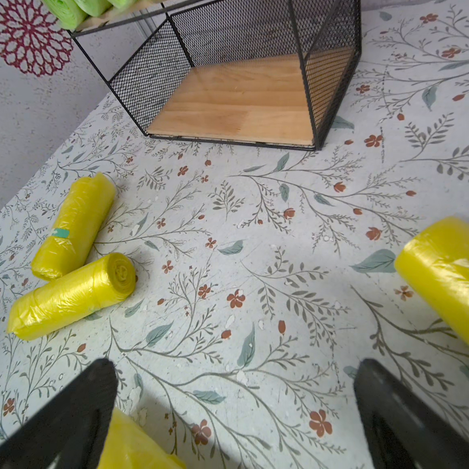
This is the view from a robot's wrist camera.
Q1. Splitting the image down the middle, would the left piece hold more or less of the green roll at (74, 16) than the right piece?
A1. More.

Q2. Which direction, right or left, in the camera's frame, would you tell someone to slide the gripper so it sits level with the green roll at (74, 16) side to side?
A2. Left.

